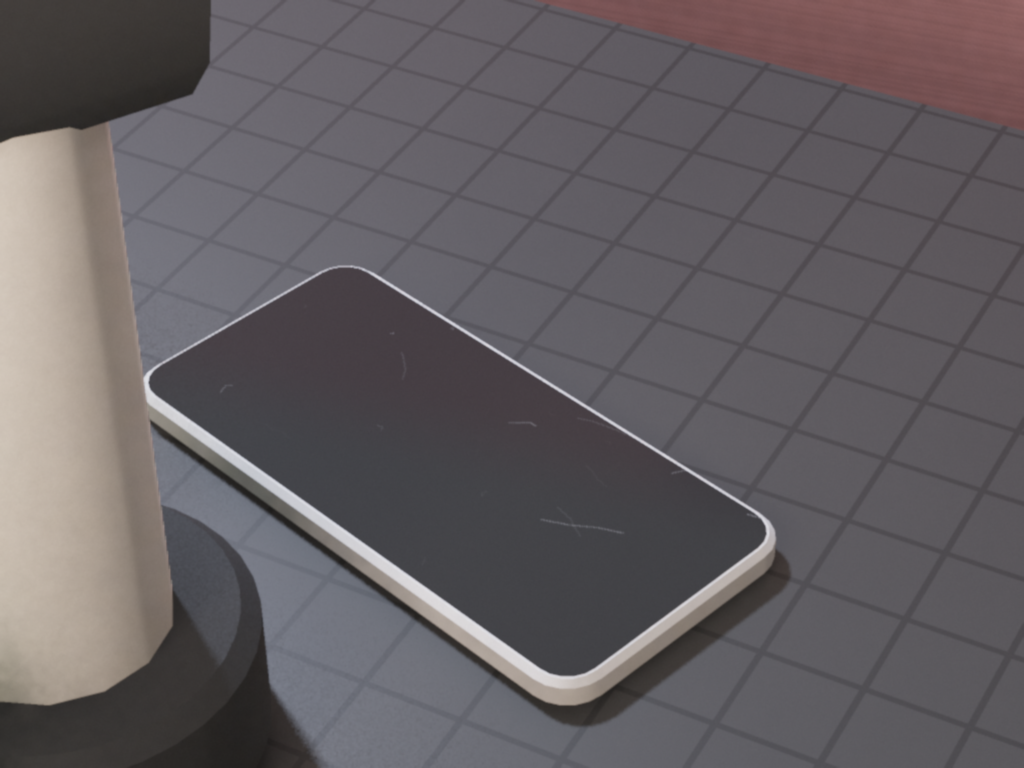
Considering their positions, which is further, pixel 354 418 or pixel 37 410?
pixel 354 418

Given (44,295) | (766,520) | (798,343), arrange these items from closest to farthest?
1. (44,295)
2. (766,520)
3. (798,343)

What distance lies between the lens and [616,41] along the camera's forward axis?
2.476 ft

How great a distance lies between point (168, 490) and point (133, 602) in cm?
10.6

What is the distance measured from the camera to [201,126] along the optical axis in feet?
2.373

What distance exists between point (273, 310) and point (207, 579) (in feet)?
0.420

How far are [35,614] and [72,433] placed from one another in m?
0.042

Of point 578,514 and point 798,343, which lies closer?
point 578,514

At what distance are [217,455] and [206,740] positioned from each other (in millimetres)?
112

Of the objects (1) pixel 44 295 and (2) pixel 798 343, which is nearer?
(1) pixel 44 295

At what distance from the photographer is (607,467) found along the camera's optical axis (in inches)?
23.45

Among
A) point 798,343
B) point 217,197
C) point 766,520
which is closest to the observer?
point 766,520

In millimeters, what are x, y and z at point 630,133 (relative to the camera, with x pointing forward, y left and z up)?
(717, -33, 70)

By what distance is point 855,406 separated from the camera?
624 mm

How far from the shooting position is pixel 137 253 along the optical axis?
2.222ft

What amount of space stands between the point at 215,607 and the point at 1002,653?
6.72 inches

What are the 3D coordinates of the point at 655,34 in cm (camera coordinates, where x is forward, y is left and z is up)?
(75.7, -4.2, 10.3)

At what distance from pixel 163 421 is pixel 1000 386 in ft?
0.666

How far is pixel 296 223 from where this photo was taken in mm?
687

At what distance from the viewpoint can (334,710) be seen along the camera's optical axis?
1.800 feet

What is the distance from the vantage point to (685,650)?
56.1 cm

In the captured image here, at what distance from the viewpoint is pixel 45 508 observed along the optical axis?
473mm

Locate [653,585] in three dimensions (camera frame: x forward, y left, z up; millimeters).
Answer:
(565, -31, -44)
